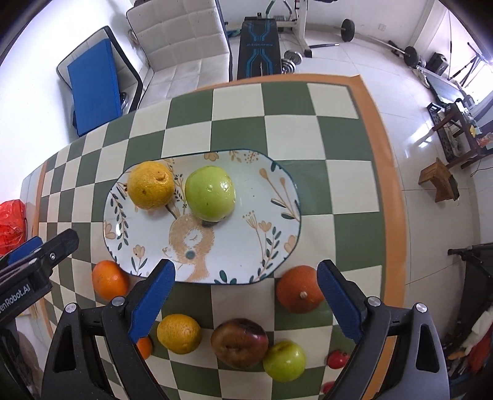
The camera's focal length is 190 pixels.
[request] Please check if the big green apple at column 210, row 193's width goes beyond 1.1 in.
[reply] Yes
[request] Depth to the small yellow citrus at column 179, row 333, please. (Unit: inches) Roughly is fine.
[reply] 7
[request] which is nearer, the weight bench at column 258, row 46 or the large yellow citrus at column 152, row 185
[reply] large yellow citrus
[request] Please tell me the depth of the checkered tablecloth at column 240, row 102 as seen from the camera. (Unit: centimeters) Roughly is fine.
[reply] 26
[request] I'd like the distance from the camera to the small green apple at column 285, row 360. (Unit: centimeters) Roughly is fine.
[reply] 16
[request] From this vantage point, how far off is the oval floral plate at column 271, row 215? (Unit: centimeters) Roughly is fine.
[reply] 22
